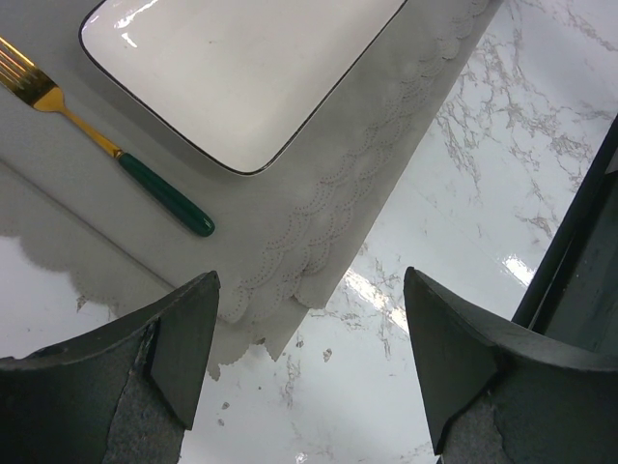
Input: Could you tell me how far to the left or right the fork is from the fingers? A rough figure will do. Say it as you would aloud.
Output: left: one hundred ninety-five millimetres
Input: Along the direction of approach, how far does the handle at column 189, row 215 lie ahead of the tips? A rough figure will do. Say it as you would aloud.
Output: one hundred two millimetres
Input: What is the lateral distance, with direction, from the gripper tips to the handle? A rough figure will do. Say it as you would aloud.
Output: left: eighty-eight millimetres
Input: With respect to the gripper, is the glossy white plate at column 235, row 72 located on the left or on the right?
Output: left
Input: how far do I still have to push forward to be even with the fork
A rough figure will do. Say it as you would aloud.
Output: one hundred sixty-two millimetres
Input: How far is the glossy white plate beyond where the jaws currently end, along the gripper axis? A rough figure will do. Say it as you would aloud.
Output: two hundred two millimetres
